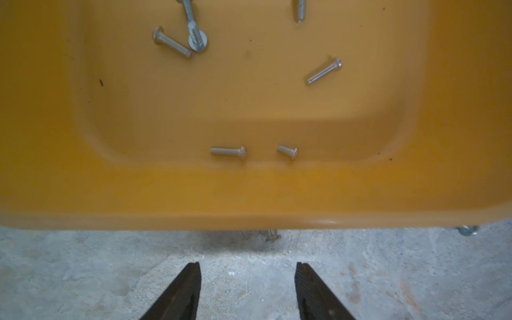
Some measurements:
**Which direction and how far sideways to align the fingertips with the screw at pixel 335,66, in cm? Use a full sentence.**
Centering the tool tip on the screw at pixel 335,66 calls for a sideways translation of 5.4 cm right.

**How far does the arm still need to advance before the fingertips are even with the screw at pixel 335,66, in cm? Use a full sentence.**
Counting only the direction the gripper points, the screw at pixel 335,66 is ahead of the jaw tips by 6.4 cm.

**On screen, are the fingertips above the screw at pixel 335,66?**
No.

